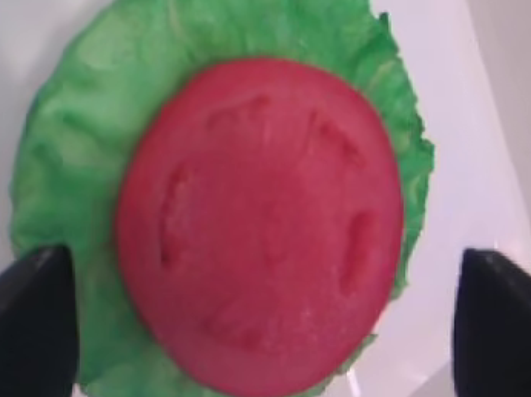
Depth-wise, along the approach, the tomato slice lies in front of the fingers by 4.7 cm.
